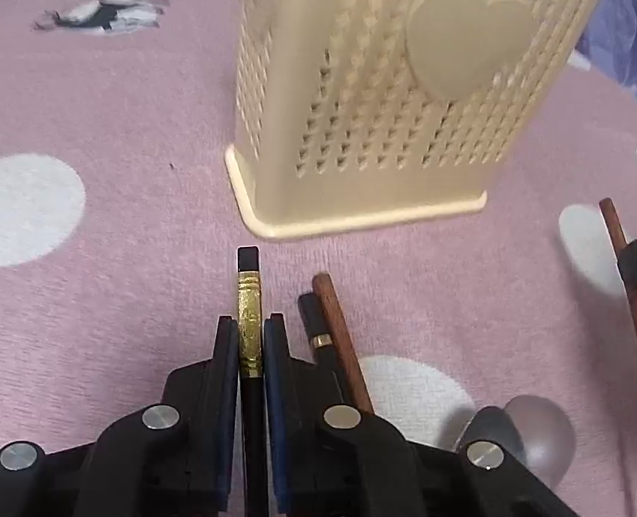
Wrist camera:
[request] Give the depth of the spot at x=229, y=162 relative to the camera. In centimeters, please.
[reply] roughly 21.4 cm
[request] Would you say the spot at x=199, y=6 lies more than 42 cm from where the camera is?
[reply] no
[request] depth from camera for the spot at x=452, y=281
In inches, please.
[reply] roughly 8.0 in
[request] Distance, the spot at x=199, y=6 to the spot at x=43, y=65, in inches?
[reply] roughly 5.5 in
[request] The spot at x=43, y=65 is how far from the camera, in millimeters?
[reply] roughly 240 mm
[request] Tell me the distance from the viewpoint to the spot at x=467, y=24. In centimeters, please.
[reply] roughly 13.1 cm
